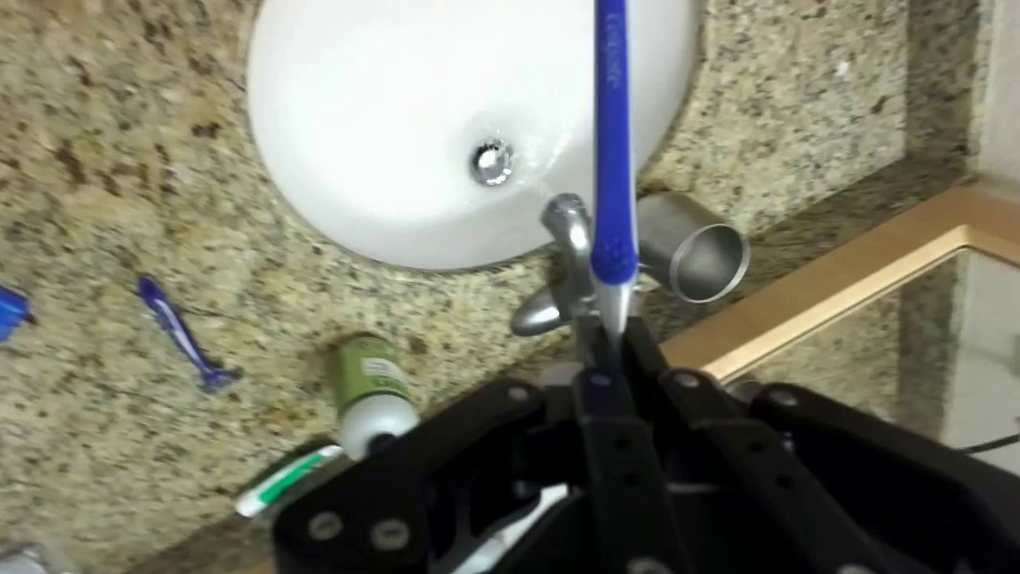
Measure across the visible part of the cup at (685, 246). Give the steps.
True size ~ 8.3 cm
Edge pixels: (661, 284), (708, 210)
Size in the image = sqrt((708 - 661)**2 + (284 - 210)**2) = 88 px
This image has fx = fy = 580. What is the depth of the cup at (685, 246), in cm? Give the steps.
Distance = focal length * true size / size in the image = 580 * 8.3 / 88 = 54.7 cm
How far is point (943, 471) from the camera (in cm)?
9.8
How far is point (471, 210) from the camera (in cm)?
58.5
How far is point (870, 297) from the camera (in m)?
0.57
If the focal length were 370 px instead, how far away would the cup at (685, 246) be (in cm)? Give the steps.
Distance = focal length * true size / size in the image = 370 * 8.3 / 88 = 34.9 cm
